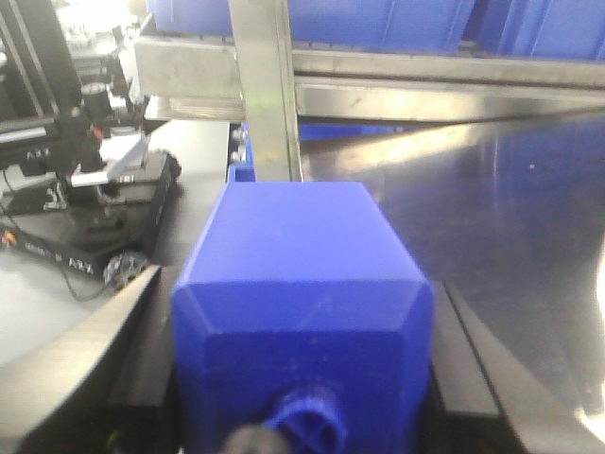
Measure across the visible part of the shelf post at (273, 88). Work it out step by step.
True span: about 6.3 cm
Opposite edges: (242, 92), (295, 87)
Span in pixels = sqrt((295 - 242)^2 + (92 - 87)^2) = 53 px
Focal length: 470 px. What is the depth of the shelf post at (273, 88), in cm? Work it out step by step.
Distance = focal length * true span / span in pixels = 470 * 6.3 / 53 = 55.9 cm
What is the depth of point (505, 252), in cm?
41.1
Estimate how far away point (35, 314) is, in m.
1.333
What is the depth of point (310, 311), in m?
0.072
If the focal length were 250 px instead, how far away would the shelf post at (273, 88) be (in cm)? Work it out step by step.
Distance = focal length * true span / span in pixels = 250 * 6.3 / 53 = 29.7 cm
